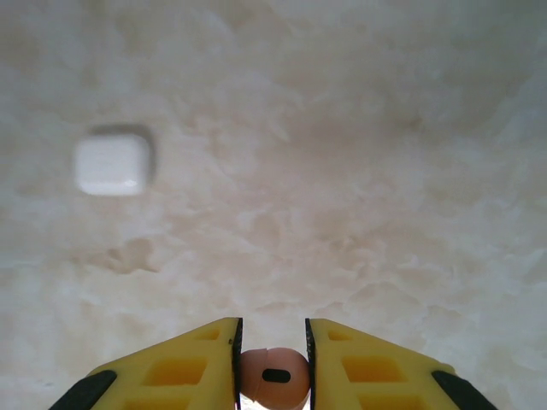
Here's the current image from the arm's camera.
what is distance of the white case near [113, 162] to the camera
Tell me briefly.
In camera coordinates, the white case near [113, 162] has a depth of 238 millimeters.
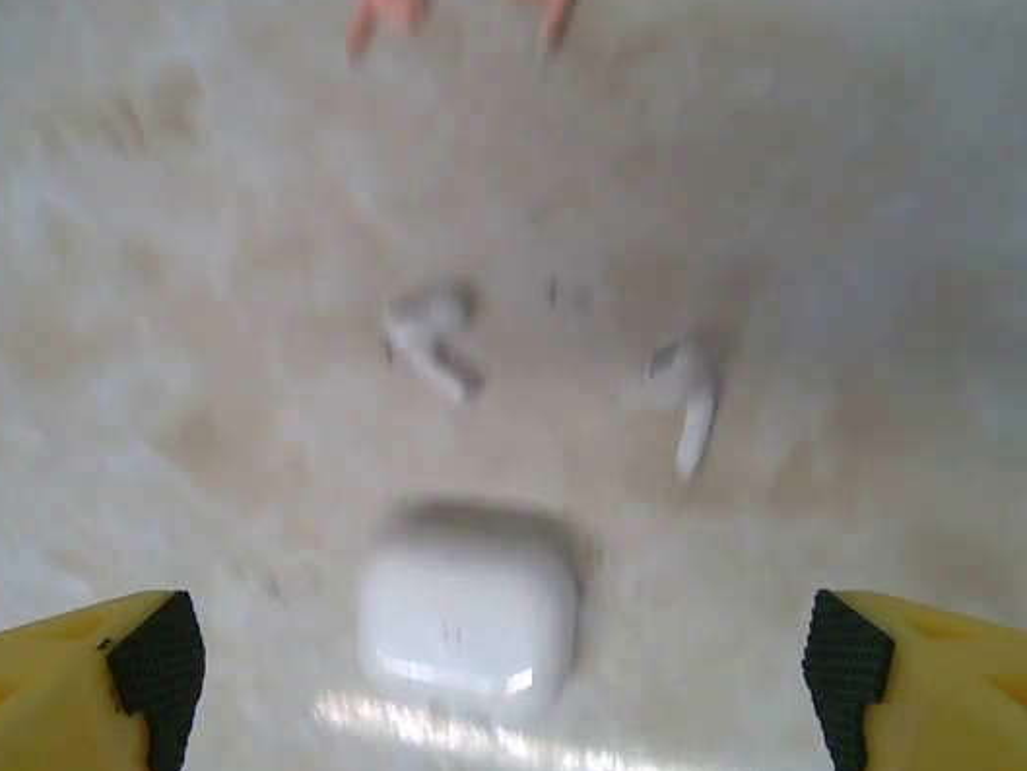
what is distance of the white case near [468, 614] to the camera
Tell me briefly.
In camera coordinates, the white case near [468, 614] has a depth of 197 millimeters.
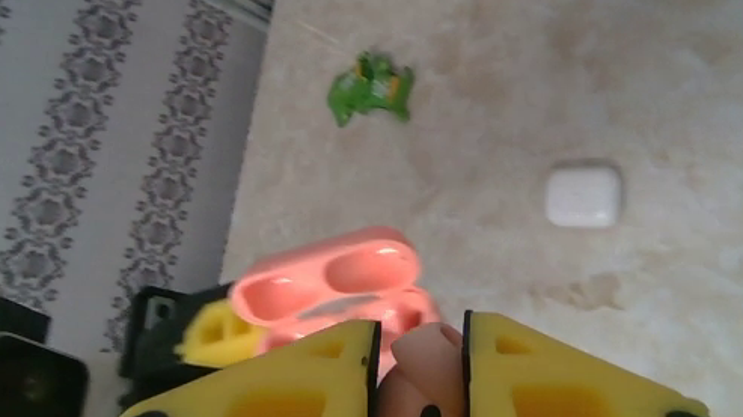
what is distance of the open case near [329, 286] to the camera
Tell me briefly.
In camera coordinates, the open case near [329, 286] has a depth of 180 millimeters.
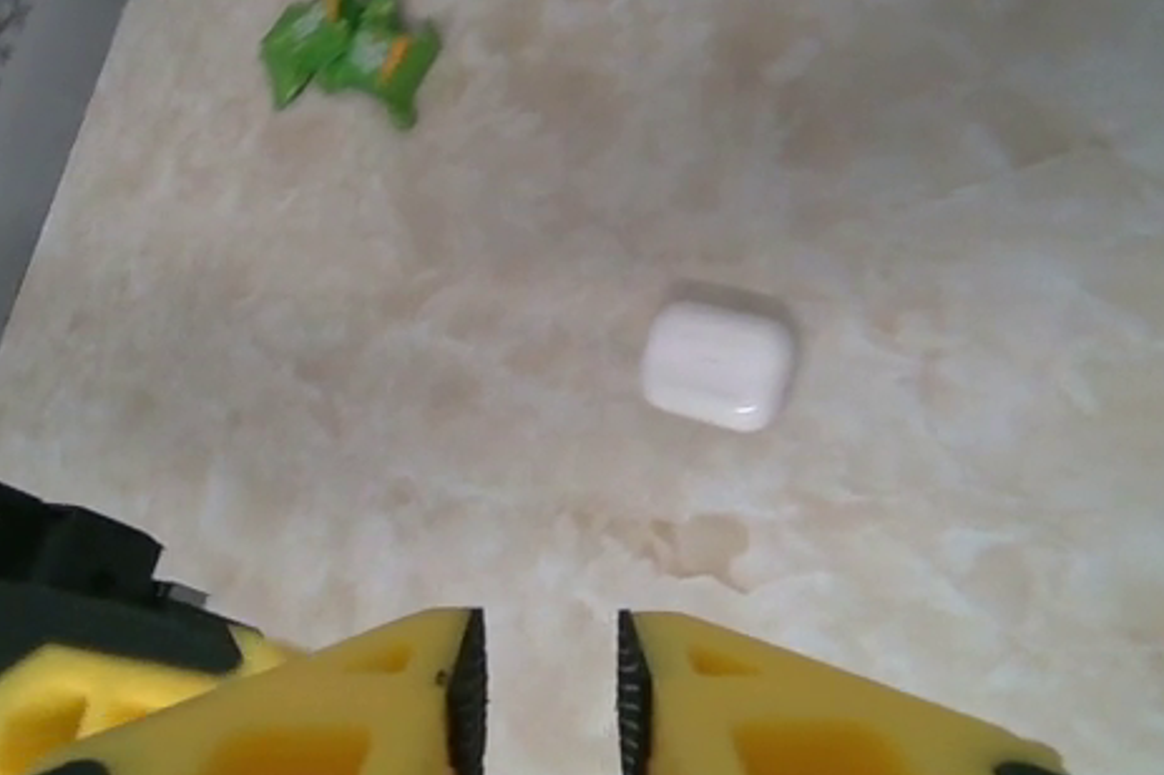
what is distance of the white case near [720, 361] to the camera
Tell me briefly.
In camera coordinates, the white case near [720, 361] has a depth of 376 millimeters.
